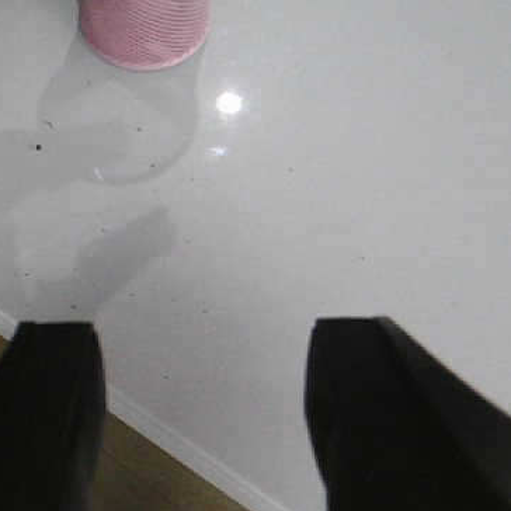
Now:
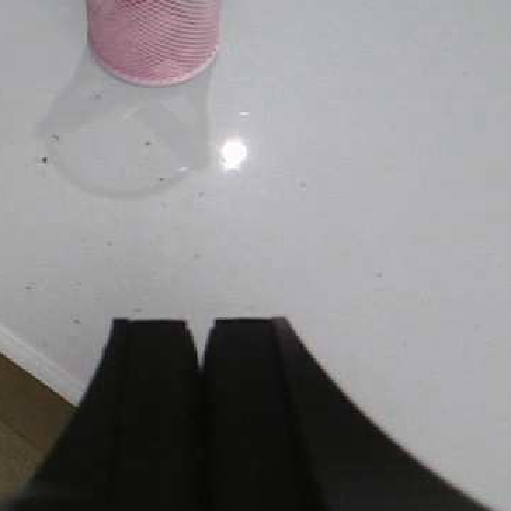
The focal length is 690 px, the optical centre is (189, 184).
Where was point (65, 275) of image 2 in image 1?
[60, 262]
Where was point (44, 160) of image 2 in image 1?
[37, 147]
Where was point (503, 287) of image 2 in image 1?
[481, 268]
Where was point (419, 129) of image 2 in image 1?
[404, 112]
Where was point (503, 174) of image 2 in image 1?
[485, 157]
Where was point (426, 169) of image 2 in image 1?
[410, 152]
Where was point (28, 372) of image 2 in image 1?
hidden
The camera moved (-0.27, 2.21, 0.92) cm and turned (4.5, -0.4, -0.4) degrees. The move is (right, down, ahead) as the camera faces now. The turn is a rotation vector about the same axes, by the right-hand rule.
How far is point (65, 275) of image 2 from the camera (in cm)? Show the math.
Same point in image 1: (60, 262)
Lens distortion: small
Without the rotation = (60, 262) rotated by (-4.5, 0.4, 0.4) degrees = (63, 316)
Shift in y = 316 - 275 = 41 px
Pixels from centre = 316 - 184 = 132 px
Depth = (focal length * move down - pixels from centre * move ahead) / shift = (690 * 2.21 - 132 * 0.92) / 41 = (1524.9 - 121.44) / 41 = 1403.46 / 41 = 34.2 cm
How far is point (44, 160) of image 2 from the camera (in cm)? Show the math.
Same point in image 1: (37, 147)
Lens distortion: small
Without the rotation = (37, 147) rotated by (-4.5, 0.4, 0.4) degrees = (42, 200)
Shift in y = 200 - 160 = 40 px
Pixels from centre = 200 - 184 = 16 px
Depth = (focal length * move down - pixels from centre * move ahead) / shift = (690 * 2.21 - 16 * 0.92) / 40 = (1524.9 - 14.72) / 40 = 1510.18 / 40 = 37.8 cm
